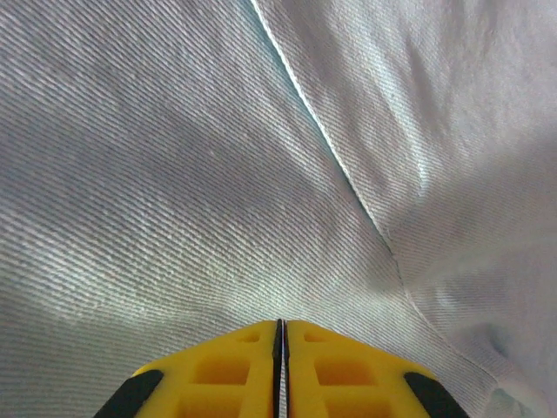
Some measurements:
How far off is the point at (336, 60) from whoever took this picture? 121mm from the camera.
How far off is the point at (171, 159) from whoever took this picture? 98mm from the camera.
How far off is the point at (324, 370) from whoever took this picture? 70mm from the camera.
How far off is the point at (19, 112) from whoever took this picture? 80mm from the camera.
